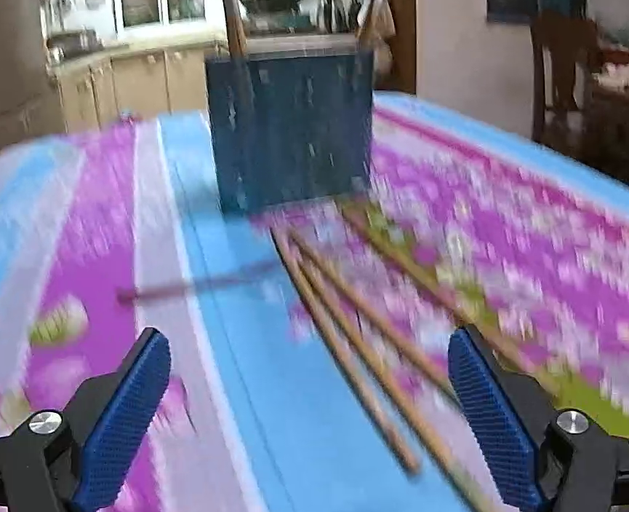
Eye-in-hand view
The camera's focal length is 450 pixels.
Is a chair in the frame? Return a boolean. true
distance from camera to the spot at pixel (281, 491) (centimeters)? about 17 centimetres
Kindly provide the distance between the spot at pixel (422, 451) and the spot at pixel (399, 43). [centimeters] about 166 centimetres
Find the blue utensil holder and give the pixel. (294, 129)
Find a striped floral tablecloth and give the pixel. (236, 478)
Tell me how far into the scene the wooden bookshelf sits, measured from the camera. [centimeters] No wooden bookshelf in view, so I can't say.
